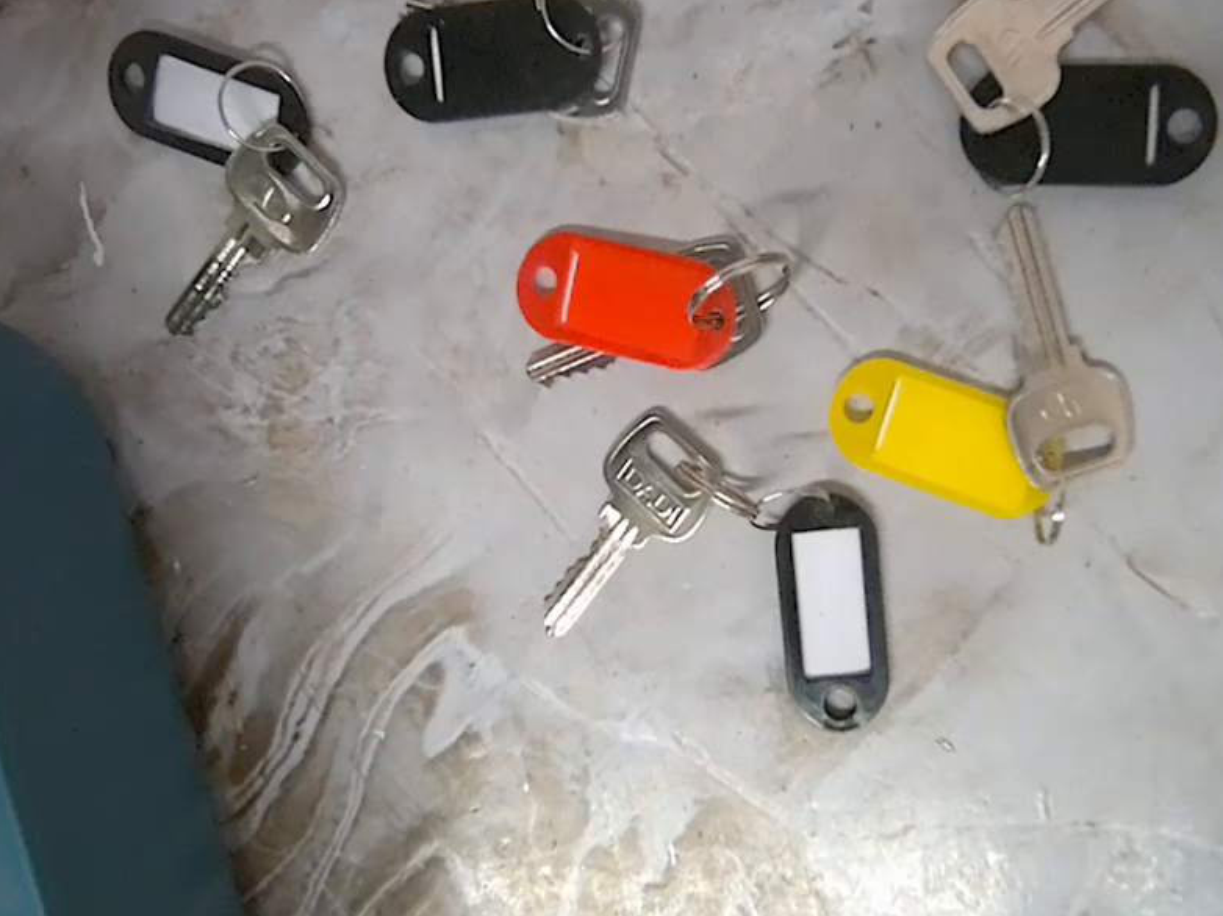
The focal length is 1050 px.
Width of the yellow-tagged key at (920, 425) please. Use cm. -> 2.2 centimeters
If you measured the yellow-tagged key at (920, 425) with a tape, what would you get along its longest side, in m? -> 0.040 meters
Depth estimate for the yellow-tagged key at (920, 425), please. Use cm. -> 21.8 centimeters
